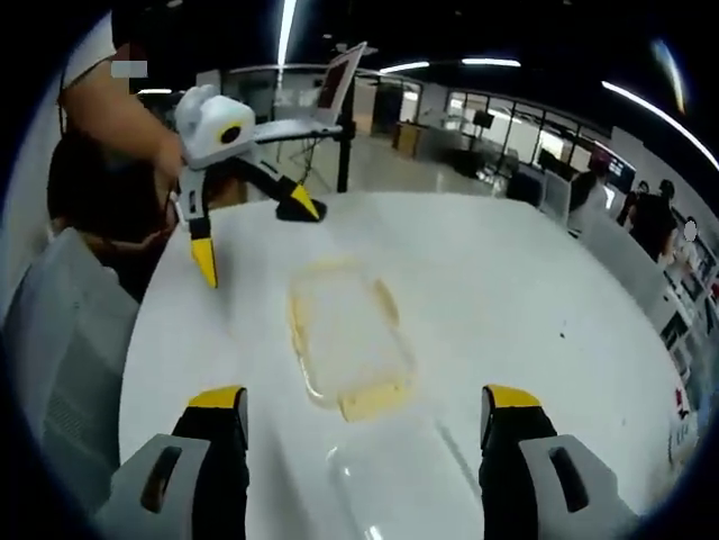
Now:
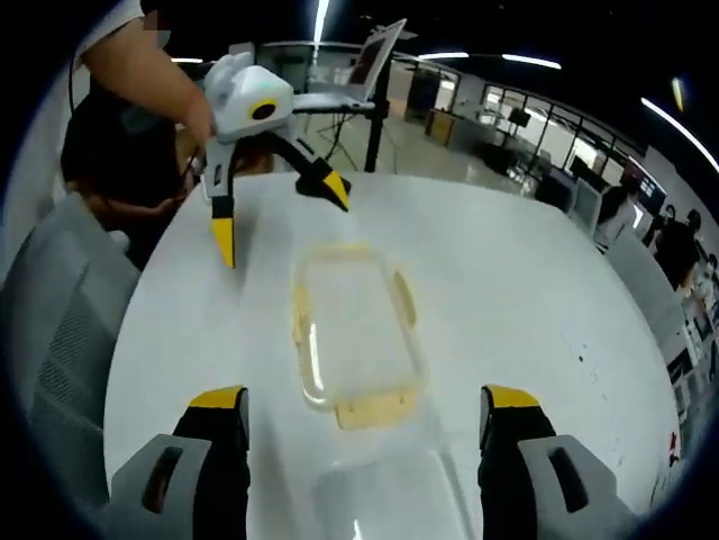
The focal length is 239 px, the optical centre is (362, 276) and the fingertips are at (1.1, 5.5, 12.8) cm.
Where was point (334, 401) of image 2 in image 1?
[337, 396]
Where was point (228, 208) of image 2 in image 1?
[205, 229]
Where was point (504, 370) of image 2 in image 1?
[493, 358]
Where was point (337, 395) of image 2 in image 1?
[340, 391]
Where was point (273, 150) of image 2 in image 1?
[245, 178]
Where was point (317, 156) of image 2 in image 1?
[282, 175]
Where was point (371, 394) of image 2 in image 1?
[369, 387]
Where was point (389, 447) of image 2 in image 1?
[390, 429]
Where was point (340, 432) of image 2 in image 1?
[346, 424]
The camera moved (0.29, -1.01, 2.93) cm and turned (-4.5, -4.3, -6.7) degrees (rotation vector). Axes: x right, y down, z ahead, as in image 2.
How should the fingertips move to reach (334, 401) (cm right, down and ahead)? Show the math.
In image 1: (337, 396)
Lens distortion: small
With the camera's turn undone = (337, 396) rotated by (4.5, 4.3, 6.7) degrees = (343, 370)
Disparity in y = 370 - 401 = -31 px
Pixels from centre = 370 - 276 = 94 px
Depth = (focal length * move down - pixels from centre * move ahead) / disparity = (239 * (-1.01) - 94 * 2.93) / (-31) = (-241.39 - 275.42) / (-31) = -516.81 / (-31) = 16.7 cm
Right of the camera ~ -2.2 cm
Down from the camera ~ 9.7 cm
Offset = (right, down, depth) - fingertips = (-2.2, 9.7, 16.7) - (1.1, 5.5, 12.8) = (-3.3, 4.2, 3.9) cm
Between the fingers? no
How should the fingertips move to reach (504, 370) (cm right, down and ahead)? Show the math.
In image 1: (493, 358)
Lens distortion: too large to triangulate
Depth ~ 20.8 cm
Right of the camera ~ 15.2 cm
Down from the camera ~ 10.0 cm
Offset = (right, down, depth) - fingertips = (15.2, 10.0, 20.8) - (1.1, 5.5, 12.8) = (14.1, 4.5, 8.0) cm
Between the fingers? no
